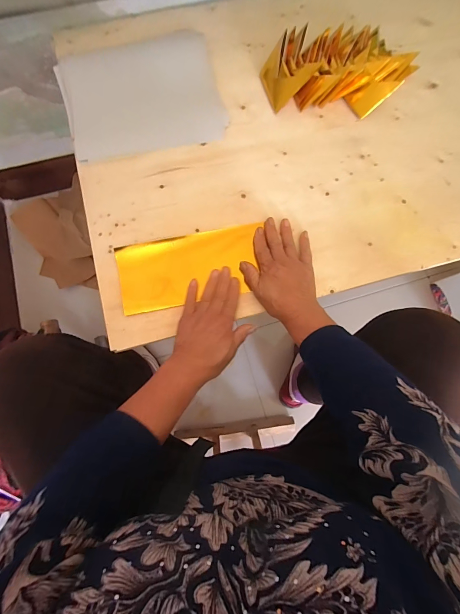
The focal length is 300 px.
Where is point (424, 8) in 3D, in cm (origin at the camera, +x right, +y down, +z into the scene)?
(39.3, -60.2, 59.9)

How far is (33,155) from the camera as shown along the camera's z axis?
0.849 metres

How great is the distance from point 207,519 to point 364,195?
50.6 cm

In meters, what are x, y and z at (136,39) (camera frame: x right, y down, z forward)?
(-0.180, -0.513, 0.570)

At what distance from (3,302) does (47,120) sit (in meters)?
0.493

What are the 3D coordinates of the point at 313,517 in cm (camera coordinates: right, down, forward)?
(6.5, 16.3, 23.1)

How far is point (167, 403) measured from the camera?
356 millimetres

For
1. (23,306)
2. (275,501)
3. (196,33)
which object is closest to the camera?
(275,501)

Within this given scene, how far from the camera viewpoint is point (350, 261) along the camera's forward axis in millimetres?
473

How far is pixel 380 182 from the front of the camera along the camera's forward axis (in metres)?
0.508

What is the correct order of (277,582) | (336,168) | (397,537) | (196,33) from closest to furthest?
(277,582), (397,537), (336,168), (196,33)

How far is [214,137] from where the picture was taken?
523 millimetres

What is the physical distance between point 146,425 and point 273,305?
0.731 ft

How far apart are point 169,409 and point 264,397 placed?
20.18 inches

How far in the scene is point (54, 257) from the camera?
872 mm

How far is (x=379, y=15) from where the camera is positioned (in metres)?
0.600

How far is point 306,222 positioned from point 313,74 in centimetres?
26.4

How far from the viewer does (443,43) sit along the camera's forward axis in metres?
0.585

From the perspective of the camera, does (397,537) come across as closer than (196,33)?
Yes

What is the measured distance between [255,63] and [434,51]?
353 mm

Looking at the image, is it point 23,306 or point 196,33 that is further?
point 23,306

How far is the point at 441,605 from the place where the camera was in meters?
0.170

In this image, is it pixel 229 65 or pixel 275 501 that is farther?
pixel 229 65
